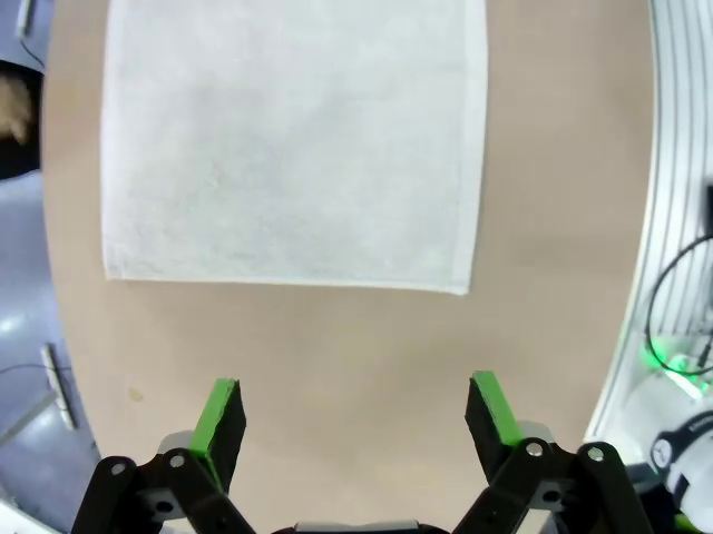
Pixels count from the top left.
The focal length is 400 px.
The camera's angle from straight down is 16 degrees.
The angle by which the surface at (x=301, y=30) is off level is 1 degree.
